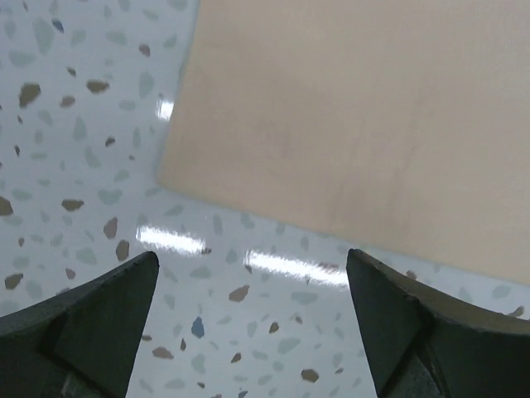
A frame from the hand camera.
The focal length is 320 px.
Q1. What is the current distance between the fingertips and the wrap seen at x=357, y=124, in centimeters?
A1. 19 centimeters

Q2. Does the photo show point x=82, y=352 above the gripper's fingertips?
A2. no

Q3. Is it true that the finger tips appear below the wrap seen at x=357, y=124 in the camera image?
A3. yes

